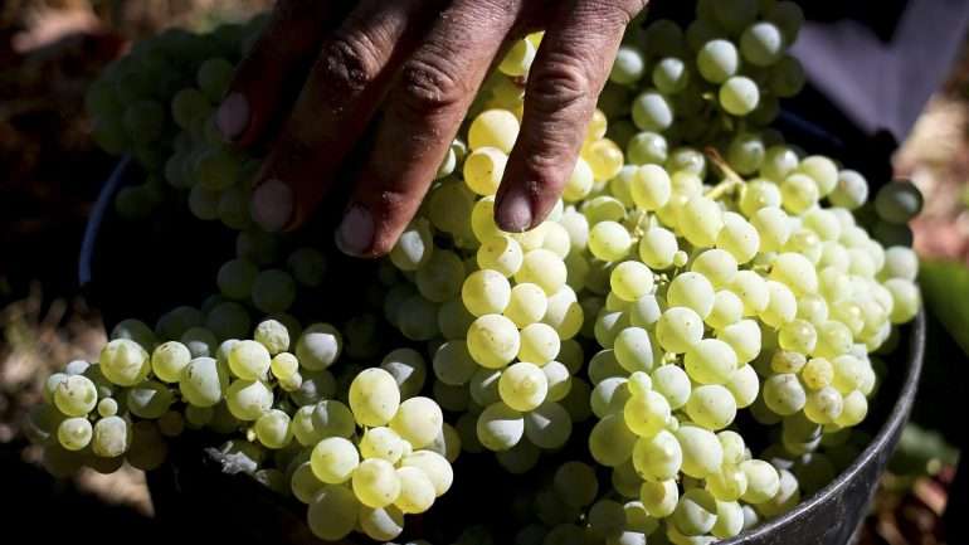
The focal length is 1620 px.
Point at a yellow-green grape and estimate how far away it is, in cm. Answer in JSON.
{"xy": [374, 397], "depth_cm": 44.4}
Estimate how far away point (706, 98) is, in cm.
54.8
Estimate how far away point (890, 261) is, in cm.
54.5
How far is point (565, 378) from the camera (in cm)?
46.8
